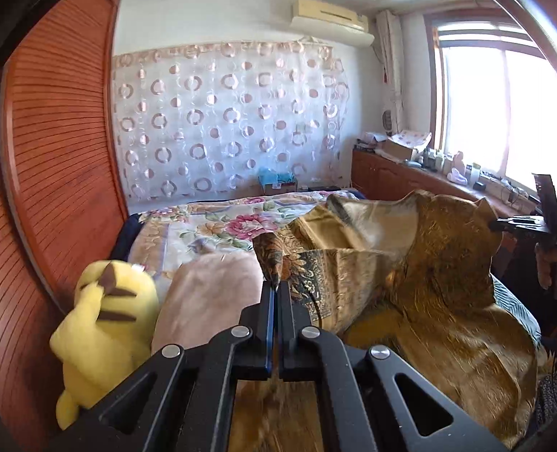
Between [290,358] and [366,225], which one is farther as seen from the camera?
[366,225]

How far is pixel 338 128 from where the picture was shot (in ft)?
6.32

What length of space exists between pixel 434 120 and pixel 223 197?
2.00 meters

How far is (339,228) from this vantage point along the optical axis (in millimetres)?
173

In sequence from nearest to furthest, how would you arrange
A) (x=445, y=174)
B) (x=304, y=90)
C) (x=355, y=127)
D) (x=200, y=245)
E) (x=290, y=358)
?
(x=290, y=358) → (x=200, y=245) → (x=445, y=174) → (x=304, y=90) → (x=355, y=127)

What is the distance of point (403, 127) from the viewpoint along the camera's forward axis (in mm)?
1728

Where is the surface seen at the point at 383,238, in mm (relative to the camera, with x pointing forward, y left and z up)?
(166, -84, -10)

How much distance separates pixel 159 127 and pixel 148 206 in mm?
697

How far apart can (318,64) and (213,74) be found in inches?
35.99

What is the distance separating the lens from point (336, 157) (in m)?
2.05

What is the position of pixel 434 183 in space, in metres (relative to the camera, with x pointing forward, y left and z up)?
(1.266, -1.082, 0.304)

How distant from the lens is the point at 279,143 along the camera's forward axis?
1874 millimetres

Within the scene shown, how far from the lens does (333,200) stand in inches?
7.62

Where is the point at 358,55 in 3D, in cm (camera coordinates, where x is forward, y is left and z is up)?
(162.3, -78.4, 168.4)

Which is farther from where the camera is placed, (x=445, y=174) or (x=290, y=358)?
(x=445, y=174)

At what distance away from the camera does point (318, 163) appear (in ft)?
6.67

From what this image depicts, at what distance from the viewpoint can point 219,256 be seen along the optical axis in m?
0.36

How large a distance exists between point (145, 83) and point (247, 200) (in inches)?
52.89

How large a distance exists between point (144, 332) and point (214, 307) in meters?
0.24

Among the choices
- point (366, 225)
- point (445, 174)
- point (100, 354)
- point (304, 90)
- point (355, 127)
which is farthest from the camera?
point (355, 127)

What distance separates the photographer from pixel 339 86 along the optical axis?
1.74 m

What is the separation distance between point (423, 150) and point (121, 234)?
213.9 cm

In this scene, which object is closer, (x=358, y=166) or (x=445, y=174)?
(x=445, y=174)
